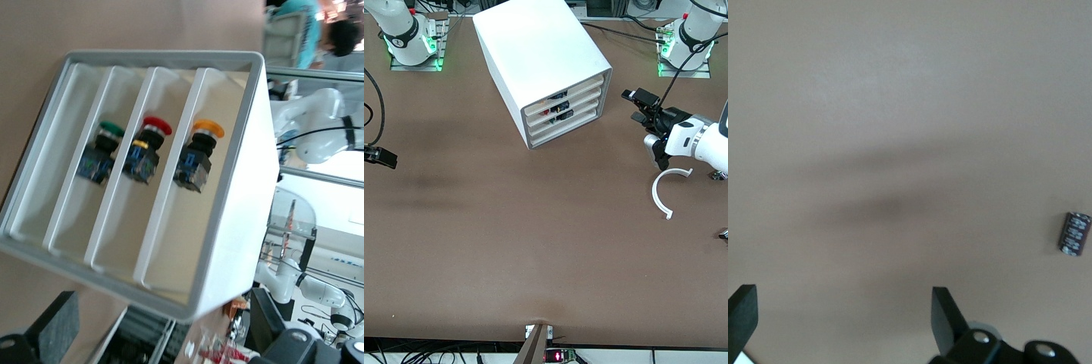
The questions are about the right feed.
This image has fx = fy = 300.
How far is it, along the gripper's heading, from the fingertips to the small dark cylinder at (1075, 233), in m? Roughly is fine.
Around 0.27 m to go.
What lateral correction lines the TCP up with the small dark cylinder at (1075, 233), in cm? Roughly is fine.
Just about 32 cm to the right.
